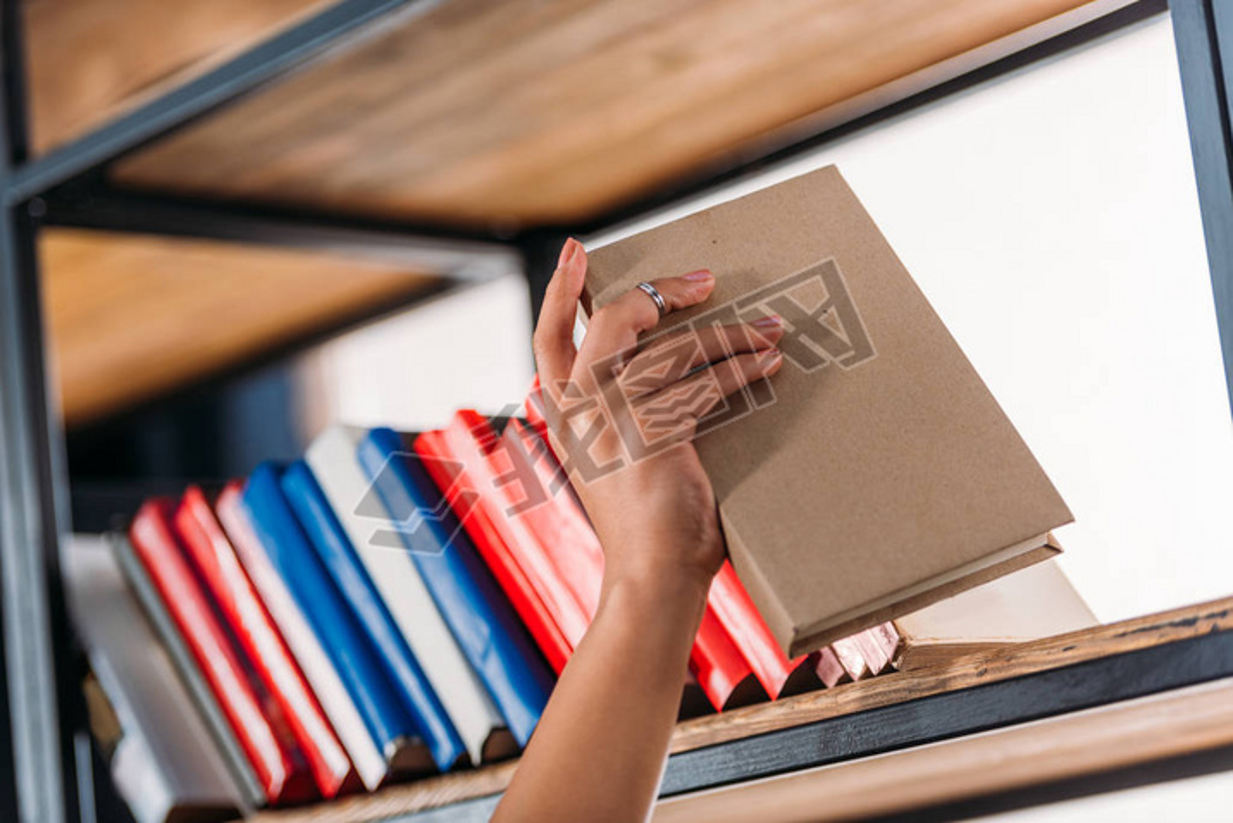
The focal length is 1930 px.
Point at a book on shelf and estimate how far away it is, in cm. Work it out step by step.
Pixel: (839, 420)
Endpoints: (720, 209), (942, 596)
Span in pixels = √((942 - 720)² + (596 - 209)²) = 446 px
True span ≈ 21.3 cm
Depth = focal length × true span / span in pixels = 1930 × 21.3 / 446 = 92.2 cm
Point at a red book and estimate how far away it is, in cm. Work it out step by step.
Pixel: (262, 641)
Endpoints: (183, 500), (345, 789)
Span in pixels = √((345 - 183)² + (789 - 500)²) = 331 px
True span ≈ 20.7 cm
Depth = focal length × true span / span in pixels = 1930 × 20.7 / 331 = 120.7 cm
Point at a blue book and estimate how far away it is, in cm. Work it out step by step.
Pixel: (458, 584)
Endpoints: (369, 433), (538, 718)
Span in pixels = √((538 - 369)² + (718 - 433)²) = 331 px
True span ≈ 19.2 cm
Depth = focal length × true span / span in pixels = 1930 × 19.2 / 331 = 112.0 cm
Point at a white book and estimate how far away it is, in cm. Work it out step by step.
Pixel: (408, 598)
Endpoints: (319, 436), (495, 756)
Span in pixels = √((495 - 319)² + (756 - 436)²) = 365 px
True span ≈ 21.4 cm
Depth = focal length × true span / span in pixels = 1930 × 21.4 / 365 = 113.2 cm
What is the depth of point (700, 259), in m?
0.978
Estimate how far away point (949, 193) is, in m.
1.172
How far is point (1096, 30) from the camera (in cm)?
109.3
